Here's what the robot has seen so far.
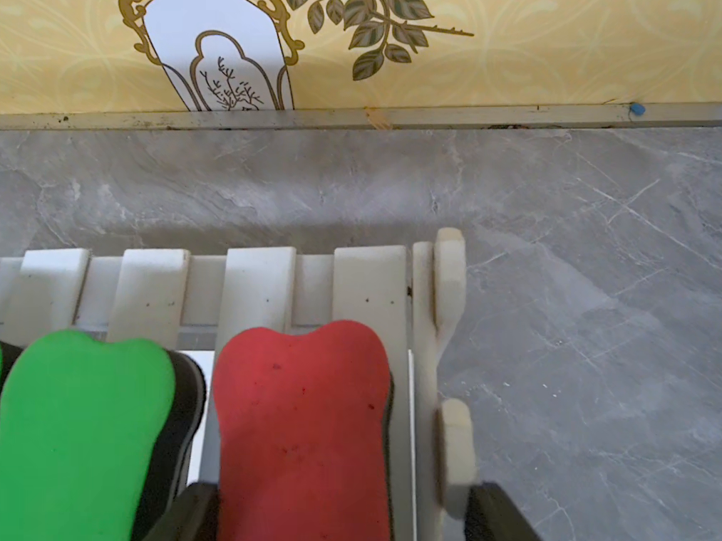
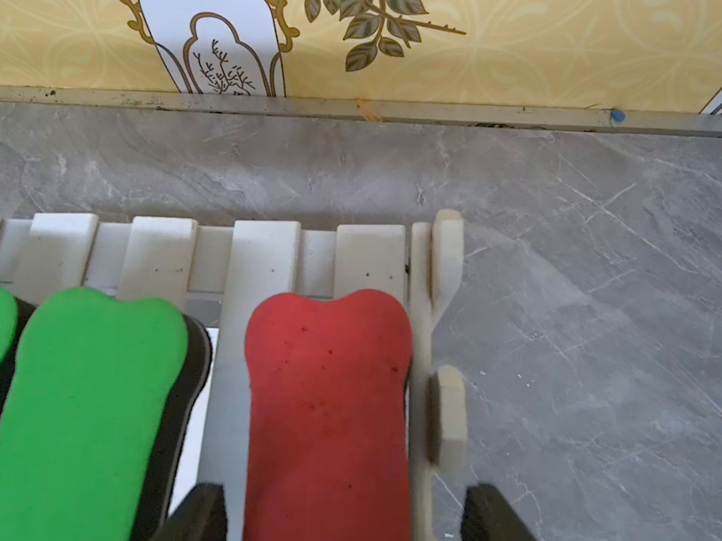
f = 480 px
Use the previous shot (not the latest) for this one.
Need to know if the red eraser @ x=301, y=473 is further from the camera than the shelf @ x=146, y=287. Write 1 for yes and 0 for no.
0
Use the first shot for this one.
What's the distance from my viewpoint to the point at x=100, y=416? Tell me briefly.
Depth: 10.4cm.
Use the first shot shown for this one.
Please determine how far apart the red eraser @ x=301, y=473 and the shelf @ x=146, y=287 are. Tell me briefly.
My estimate is 7.3cm.
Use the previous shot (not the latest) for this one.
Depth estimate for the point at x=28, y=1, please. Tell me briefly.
The camera is 39.6cm from the point at x=28, y=1.
